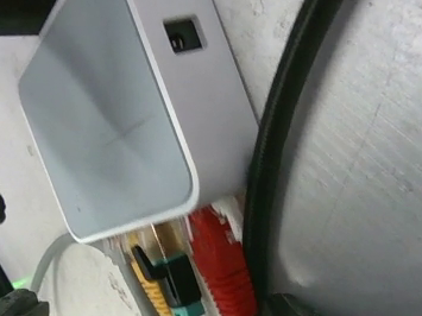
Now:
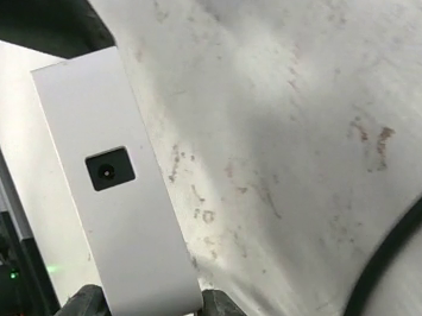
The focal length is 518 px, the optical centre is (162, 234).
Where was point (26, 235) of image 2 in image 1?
out of view
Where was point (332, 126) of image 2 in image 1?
hidden
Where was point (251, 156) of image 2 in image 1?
hidden
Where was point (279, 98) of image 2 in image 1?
hidden
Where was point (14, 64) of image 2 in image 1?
out of view
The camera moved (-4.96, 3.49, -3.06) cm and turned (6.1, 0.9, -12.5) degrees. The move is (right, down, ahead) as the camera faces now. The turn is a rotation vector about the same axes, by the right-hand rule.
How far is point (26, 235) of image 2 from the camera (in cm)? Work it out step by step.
Same point in image 1: out of view, so can't triangulate
Estimated depth ≈ 58.7 cm
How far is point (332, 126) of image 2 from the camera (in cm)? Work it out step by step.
Same point in image 1: hidden, so can't triangulate
Estimated depth ≈ 18.9 cm
